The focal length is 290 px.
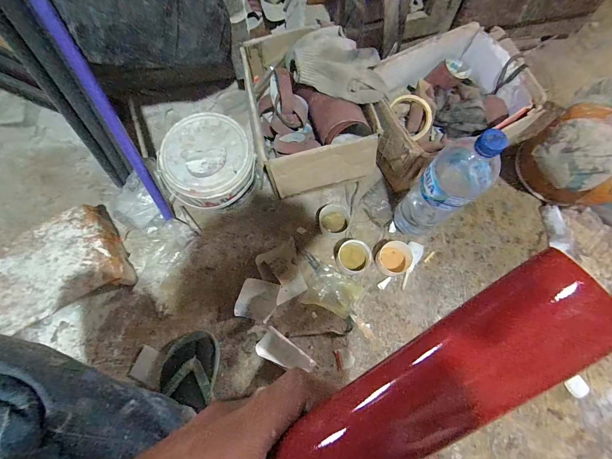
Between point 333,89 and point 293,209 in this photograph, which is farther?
point 293,209

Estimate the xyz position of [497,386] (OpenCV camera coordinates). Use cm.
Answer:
(6.4, 5.2, 9.7)

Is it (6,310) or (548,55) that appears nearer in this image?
(6,310)

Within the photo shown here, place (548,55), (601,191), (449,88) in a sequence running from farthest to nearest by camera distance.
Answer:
(548,55), (449,88), (601,191)

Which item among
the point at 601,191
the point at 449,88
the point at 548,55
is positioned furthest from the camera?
the point at 548,55

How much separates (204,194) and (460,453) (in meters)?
0.681

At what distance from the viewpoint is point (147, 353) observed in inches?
23.25

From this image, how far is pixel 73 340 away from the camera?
603 mm

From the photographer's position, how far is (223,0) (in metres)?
0.518

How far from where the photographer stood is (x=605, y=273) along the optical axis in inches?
24.62

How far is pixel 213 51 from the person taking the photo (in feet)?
1.810

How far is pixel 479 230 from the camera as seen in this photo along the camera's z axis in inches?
25.68

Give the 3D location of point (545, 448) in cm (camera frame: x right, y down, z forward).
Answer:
(43.9, 40.0, 53.6)

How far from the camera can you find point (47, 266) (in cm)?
54.8

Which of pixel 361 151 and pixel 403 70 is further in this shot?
pixel 403 70

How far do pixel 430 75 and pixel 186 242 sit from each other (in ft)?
2.107

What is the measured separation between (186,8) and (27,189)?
583 mm

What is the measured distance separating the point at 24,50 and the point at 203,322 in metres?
0.555

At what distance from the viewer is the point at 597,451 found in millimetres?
535

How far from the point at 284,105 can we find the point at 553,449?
80.9cm

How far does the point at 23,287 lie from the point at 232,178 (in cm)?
43.0

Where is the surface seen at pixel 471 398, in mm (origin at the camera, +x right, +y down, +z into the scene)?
(57, 58, 100)

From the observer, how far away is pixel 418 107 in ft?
2.008
